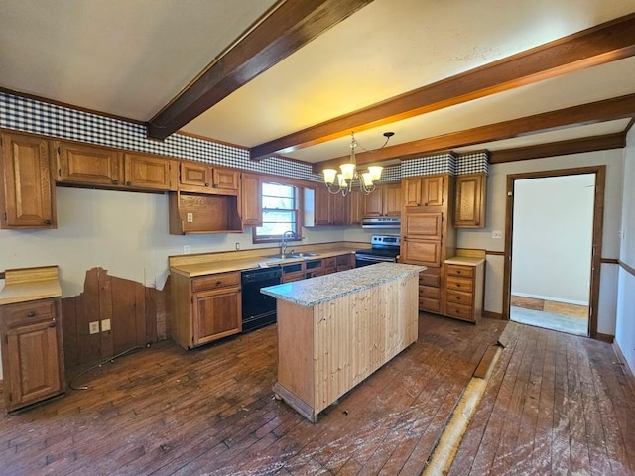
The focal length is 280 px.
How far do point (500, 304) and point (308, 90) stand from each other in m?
4.13

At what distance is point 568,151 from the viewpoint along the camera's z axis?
3.68m

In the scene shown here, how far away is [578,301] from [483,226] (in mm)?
2782

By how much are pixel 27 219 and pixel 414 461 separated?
11.4ft

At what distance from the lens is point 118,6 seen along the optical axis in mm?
1404

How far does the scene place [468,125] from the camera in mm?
3098

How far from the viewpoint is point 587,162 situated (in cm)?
360

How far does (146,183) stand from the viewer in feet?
10.0

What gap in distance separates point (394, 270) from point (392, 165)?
8.95 ft

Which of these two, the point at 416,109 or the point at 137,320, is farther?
the point at 137,320

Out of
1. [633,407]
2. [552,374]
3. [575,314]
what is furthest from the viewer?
[575,314]

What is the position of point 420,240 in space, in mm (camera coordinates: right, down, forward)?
(1619, 39, 4406)

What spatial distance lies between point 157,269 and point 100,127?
160 cm

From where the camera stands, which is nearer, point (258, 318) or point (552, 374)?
point (552, 374)

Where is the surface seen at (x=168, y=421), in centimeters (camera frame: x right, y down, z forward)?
(-111, 137, 208)

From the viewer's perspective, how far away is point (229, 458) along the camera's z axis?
1.76 m

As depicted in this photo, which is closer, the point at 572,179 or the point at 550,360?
the point at 550,360

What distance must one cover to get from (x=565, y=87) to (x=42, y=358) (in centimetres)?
469

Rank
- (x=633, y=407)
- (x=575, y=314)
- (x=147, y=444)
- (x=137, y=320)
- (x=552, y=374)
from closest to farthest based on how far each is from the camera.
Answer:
(x=147, y=444), (x=633, y=407), (x=552, y=374), (x=137, y=320), (x=575, y=314)

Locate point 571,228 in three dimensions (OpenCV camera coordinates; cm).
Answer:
(470, -17, 518)

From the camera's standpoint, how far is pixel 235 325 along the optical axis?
11.4 feet

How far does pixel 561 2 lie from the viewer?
4.53 feet

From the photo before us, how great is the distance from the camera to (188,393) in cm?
242
